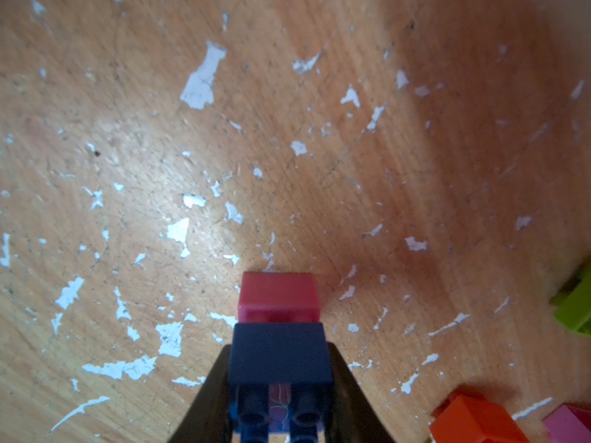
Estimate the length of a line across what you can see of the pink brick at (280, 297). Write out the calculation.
True span ≈ 3.1 cm
Opposite edges: (239, 297), (318, 297)
Apparent span = 318 − 239 = 79 px
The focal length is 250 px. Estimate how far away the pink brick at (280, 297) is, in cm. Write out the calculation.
Depth = focal length × true span ÷ apparent span = 250 × 3.1 ÷ 79 = 9.8 cm
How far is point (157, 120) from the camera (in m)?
0.084
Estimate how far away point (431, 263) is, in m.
0.110
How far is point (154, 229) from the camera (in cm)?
9.9
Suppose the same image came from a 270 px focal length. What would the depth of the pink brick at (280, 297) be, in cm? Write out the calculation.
Depth = focal length × true span ÷ apparent span = 270 × 3.1 ÷ 79 = 10.6 cm
